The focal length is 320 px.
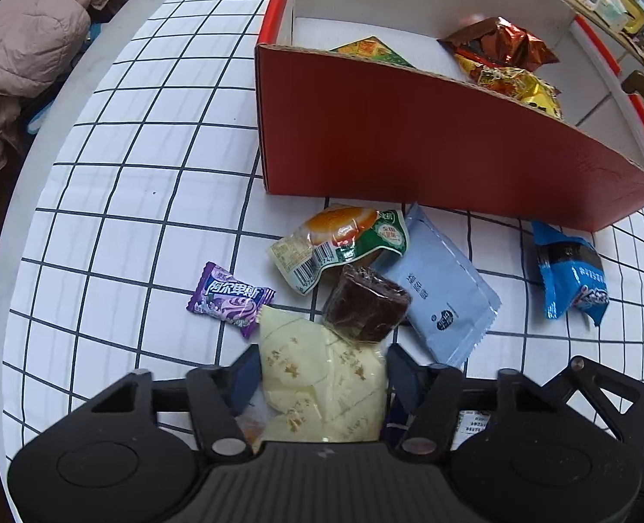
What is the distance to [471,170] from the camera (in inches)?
5.84

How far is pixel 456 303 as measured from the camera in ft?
0.55

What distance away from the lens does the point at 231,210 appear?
0.610ft

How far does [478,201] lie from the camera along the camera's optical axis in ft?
0.61

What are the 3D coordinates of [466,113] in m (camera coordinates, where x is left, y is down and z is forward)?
(-0.055, -0.057, 0.106)

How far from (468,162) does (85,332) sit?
23.5 cm

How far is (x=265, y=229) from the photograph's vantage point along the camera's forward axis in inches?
7.28

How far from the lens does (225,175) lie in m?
0.19

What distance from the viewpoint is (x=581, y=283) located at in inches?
6.34

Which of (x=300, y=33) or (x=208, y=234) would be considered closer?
(x=208, y=234)

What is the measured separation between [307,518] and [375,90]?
12.1cm

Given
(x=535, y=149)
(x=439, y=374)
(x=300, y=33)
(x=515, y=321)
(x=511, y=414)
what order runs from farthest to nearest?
(x=300, y=33) > (x=515, y=321) > (x=535, y=149) > (x=439, y=374) > (x=511, y=414)

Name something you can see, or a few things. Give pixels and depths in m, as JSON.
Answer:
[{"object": "red cardboard box", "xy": [415, 146], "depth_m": 0.135}]

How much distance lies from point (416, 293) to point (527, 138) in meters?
0.10

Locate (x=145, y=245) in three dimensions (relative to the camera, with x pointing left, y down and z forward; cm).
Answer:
(10.6, -1.0, 17.4)

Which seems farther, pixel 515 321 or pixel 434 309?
pixel 515 321

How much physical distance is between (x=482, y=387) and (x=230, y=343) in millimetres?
128

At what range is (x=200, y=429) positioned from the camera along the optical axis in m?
0.06
